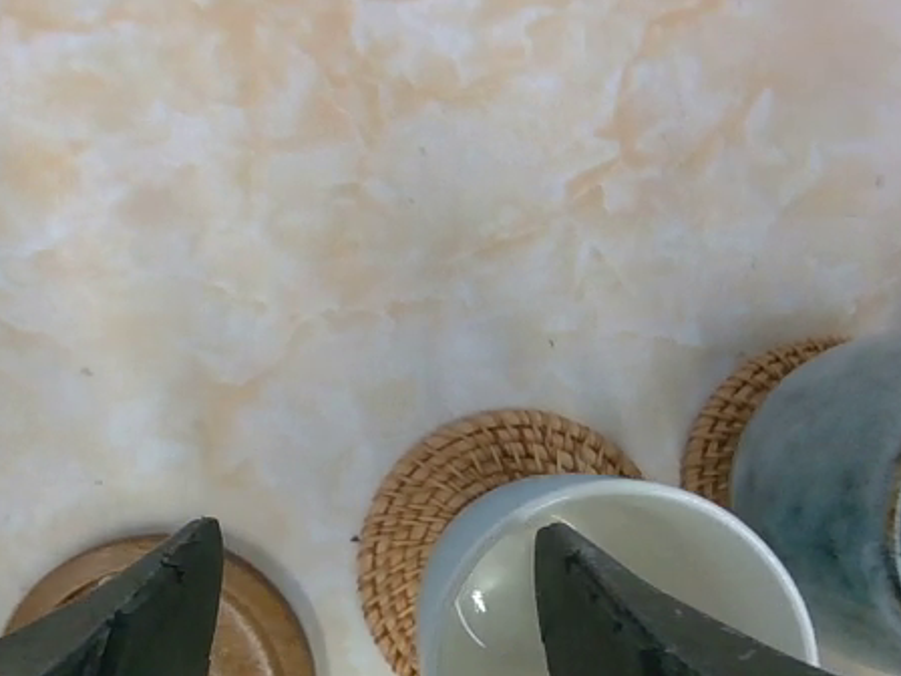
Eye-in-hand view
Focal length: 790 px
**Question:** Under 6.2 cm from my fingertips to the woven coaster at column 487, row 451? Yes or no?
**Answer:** no

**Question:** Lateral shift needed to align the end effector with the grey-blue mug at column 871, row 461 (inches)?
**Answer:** 4.5 in to the right

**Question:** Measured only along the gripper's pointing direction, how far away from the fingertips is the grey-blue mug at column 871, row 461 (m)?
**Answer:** roughly 0.033 m

